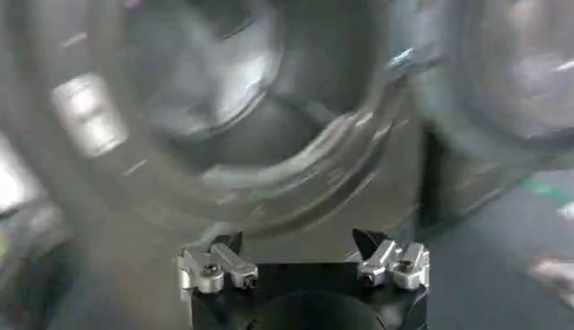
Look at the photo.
Q1. Point column 348, row 226 — depth? A rough figure will do.
A1. Roughly 62 cm.

Q2. What is the depth value of point column 343, row 251? A rough figure will do.
A2. That's 63 cm.

Q3. Give me the range from the camera to point column 154, row 304. A rough figure will do.
A3. 45 cm.

Q4. I want to know how far point column 135, row 281 is from point column 154, row 304. A rough figure will do.
A4. They're about 5 cm apart.

Q5. From where this photo was taken, how far away is point column 104, row 271? A rough figure will do.
A5. About 42 cm.

